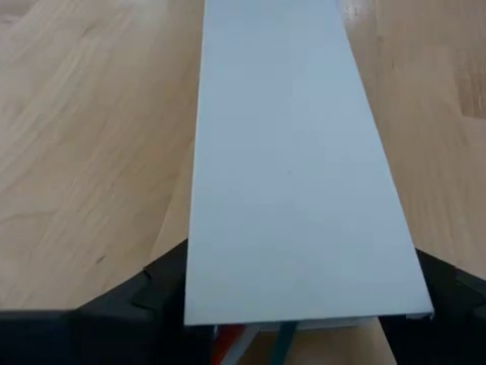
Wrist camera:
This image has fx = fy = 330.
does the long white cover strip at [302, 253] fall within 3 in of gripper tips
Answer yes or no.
Yes
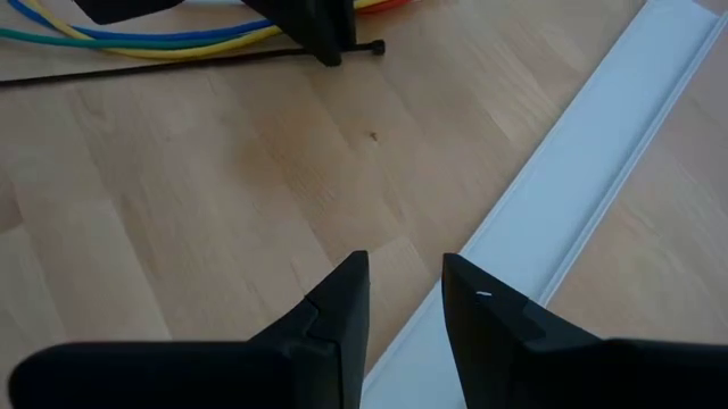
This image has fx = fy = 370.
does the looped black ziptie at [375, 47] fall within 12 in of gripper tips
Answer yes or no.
Yes
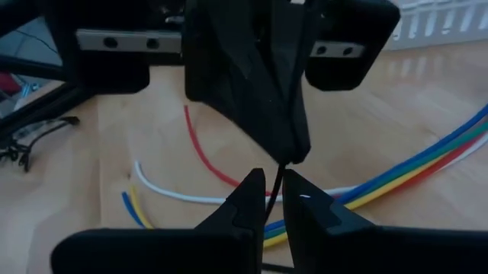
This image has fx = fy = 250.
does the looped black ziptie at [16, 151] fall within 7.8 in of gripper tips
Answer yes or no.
No
